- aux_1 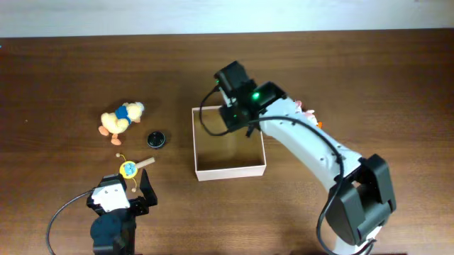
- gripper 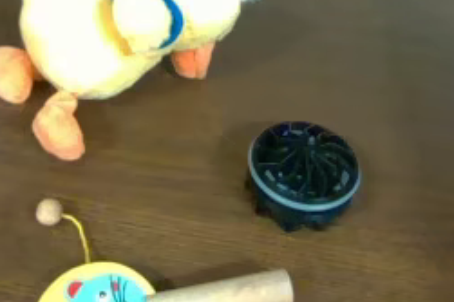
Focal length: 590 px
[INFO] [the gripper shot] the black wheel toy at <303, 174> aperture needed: 5 centimetres.
